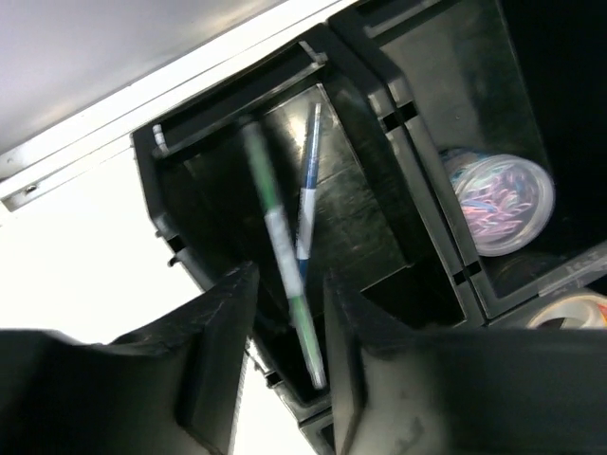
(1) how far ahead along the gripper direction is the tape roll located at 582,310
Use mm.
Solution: About 38 mm.
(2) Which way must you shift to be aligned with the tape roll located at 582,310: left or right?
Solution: Right.
